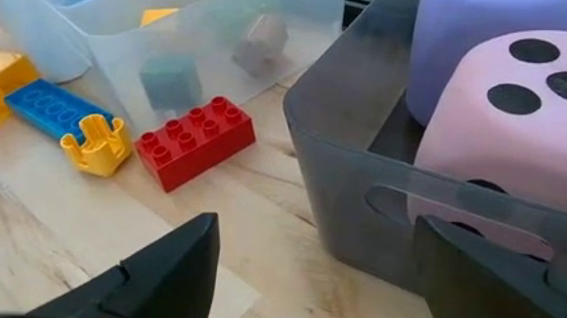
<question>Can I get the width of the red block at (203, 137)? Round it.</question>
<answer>0.04 metres</answer>
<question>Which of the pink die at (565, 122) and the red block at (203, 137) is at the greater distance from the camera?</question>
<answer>the red block</answer>
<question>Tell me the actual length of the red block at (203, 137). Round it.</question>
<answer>0.06 metres</answer>
